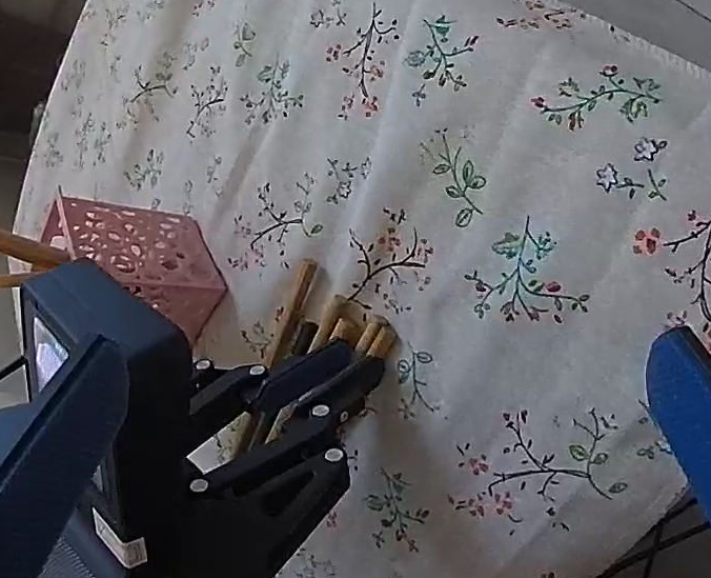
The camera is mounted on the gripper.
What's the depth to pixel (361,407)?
Roughly 32.1 cm.
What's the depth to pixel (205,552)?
Roughly 22.1 cm.
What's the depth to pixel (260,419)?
Roughly 37.2 cm.
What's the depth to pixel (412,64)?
Roughly 29.9 cm.
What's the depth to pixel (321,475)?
Roughly 25.1 cm.
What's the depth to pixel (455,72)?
Roughly 28.1 cm.
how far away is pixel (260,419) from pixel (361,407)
Close to 7.8 cm.
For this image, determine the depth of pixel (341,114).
Approximately 33.6 cm.
